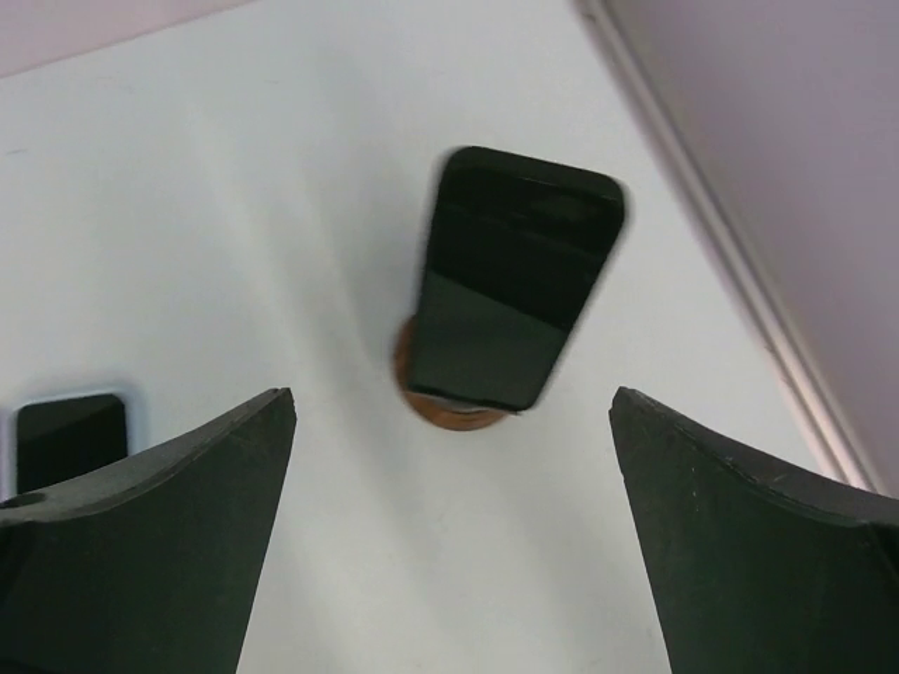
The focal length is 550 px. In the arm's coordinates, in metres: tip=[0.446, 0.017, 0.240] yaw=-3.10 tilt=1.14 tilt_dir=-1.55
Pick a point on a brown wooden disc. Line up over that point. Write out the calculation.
Brown wooden disc: pixel (431, 410)
Spot straight below the gripper: (435, 448)
Offset right in the image ≈ -0.003 m
Offset up in the image ≈ 0.024 m
Image right, in the arm's axes = (cos(yaw), sin(yaw)) = (cos(-3.10), sin(-3.10)) = (-0.999, -0.042)
Image up, in the arm's axes = (-sin(yaw), cos(yaw)) = (0.042, -0.999)
Move = offset right × image right + offset up × image up = -0.003 × (-0.999, -0.042) + 0.024 × (0.042, -0.999) = (0.004, -0.024) m
Target = tip + move = (0.446, 0.017) + (0.004, -0.024) = (0.450, -0.007) m
Length of the move = √(0.004² + (-0.024)²) = 0.024 m
Already lined up (within 0.02 m)? 0.024 ≥ 0.02, so no
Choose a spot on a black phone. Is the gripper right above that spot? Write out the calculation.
Black phone: pixel (526, 230)
Spot straight below the gripper: (435, 448)
Offset right in the image ≈ 0.031 m
Offset up in the image ≈ 0.074 m
Image right, in the arm's axes = (cos(yaw), sin(yaw)) = (cos(-3.10), sin(-3.10)) = (-0.999, -0.042)
Image up, in the arm's axes = (-sin(yaw), cos(yaw)) = (0.042, -0.999)
Move = offset right × image right + offset up × image up = 0.031 × (-0.999, -0.042) + 0.074 × (0.042, -0.999) = (-0.028, -0.075) m
Target = tip + move = (0.446, 0.017) + (-0.028, -0.075) = (0.418, -0.058) m
Length of the move = √((-0.028)² + (-0.075)²) = 0.080 m
Lined up (within 0.02 m)? 0.080 ≥ 0.02, so no
